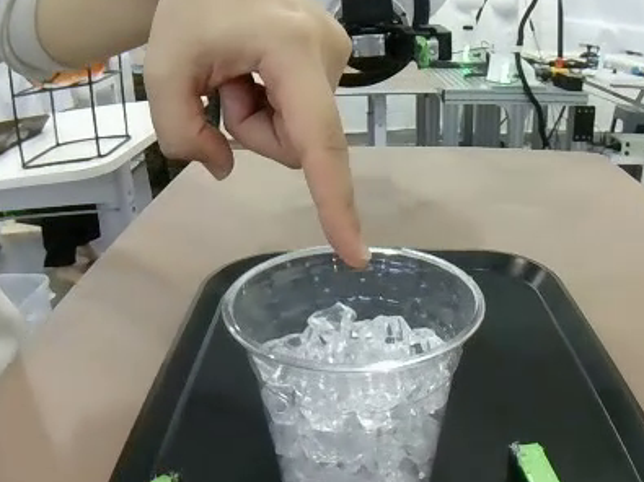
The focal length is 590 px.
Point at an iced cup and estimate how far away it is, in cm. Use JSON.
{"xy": [352, 386], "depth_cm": 18.5}
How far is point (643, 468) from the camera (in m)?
0.27
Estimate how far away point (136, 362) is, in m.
0.36
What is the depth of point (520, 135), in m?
2.23
